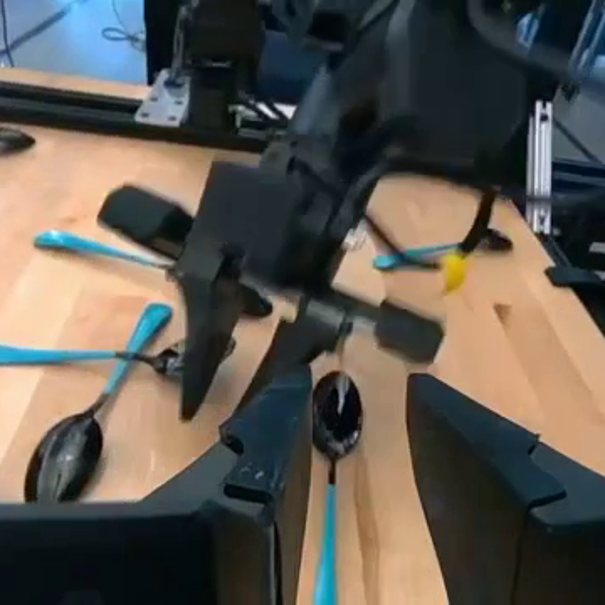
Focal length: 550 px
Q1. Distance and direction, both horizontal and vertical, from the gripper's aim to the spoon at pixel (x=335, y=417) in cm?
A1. left: 0.0, down: 11.5

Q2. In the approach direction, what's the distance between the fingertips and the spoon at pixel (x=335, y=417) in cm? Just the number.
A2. 18.4

